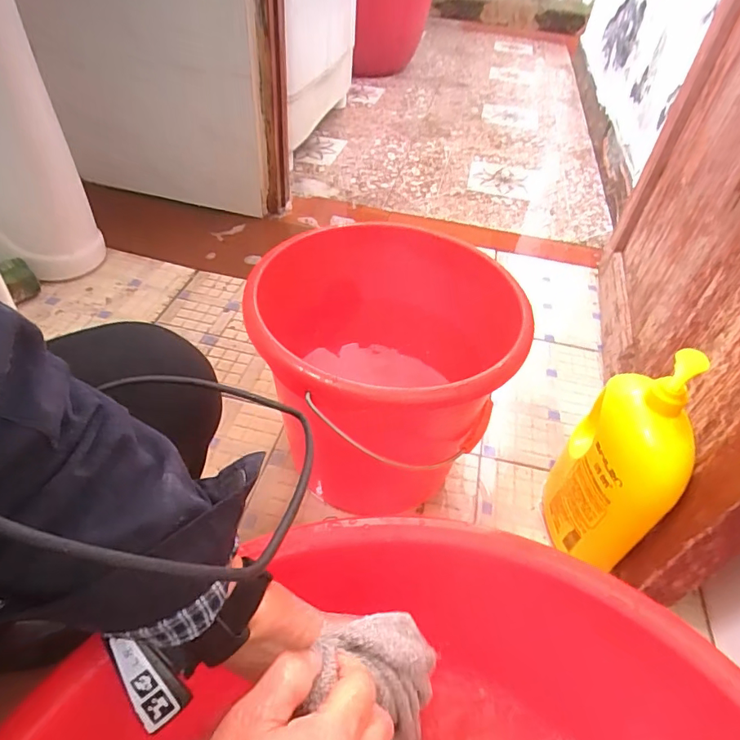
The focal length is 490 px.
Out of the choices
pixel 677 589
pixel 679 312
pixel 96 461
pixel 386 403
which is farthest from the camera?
pixel 679 312

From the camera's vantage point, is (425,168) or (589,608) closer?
(589,608)

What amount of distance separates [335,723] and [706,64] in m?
1.079

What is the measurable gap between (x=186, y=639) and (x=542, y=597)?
0.291 meters

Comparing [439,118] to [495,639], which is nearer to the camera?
[495,639]

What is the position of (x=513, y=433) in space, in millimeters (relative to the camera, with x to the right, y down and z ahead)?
(222, 98, 759)

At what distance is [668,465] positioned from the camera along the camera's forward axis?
0.476 m

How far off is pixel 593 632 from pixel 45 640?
0.515 meters

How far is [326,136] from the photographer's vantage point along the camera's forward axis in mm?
1582

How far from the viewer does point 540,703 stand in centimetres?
48.0

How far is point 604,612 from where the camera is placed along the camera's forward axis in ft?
1.327

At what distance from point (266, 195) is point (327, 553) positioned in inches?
36.27

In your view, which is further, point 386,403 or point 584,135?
point 584,135

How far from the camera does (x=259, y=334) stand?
0.465 m

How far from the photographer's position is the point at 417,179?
1.442 meters

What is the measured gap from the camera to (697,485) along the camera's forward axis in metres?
0.474

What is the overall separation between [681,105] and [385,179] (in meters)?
0.767

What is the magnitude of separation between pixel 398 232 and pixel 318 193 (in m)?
0.775

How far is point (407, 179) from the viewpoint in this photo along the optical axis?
1426mm

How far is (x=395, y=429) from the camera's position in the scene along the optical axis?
1.582ft

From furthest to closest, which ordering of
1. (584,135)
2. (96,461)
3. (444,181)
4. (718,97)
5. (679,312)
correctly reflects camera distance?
(584,135) → (444,181) → (718,97) → (679,312) → (96,461)

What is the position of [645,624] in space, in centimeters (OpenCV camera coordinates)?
(21.9, 20.2, 39.0)

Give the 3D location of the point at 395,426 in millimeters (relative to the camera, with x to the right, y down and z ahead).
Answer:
(25, 55, 477)
